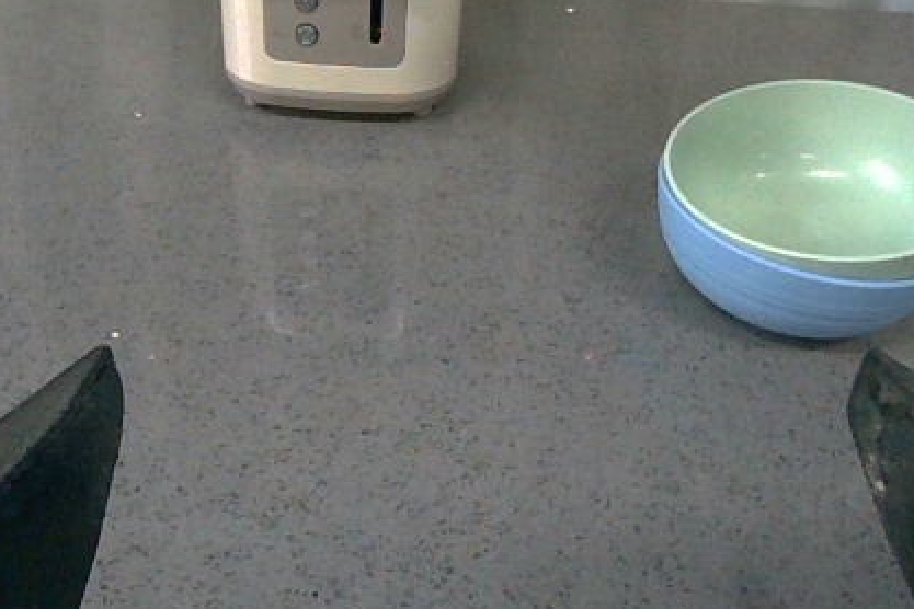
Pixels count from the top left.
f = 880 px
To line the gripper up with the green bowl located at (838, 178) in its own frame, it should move 220 millimeters right and 146 millimeters down.
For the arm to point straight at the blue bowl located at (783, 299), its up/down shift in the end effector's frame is 151 millimeters down.
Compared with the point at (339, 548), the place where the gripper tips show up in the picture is higher.
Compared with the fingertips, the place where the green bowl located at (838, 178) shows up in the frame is higher.
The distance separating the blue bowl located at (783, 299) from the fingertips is 307 millimeters.
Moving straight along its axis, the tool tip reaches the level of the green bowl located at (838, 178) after 315 millimeters.
